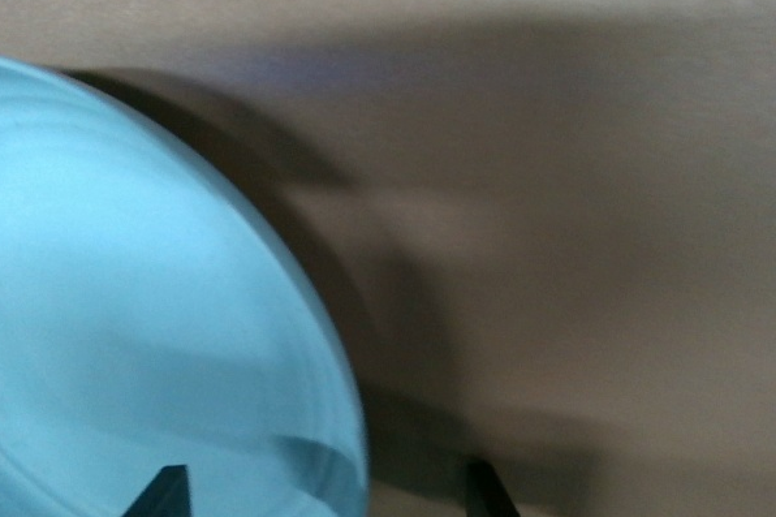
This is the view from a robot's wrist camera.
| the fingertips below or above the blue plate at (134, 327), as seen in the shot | below |
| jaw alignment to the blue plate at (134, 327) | left by 0.064 metres; up by 0.047 metres |
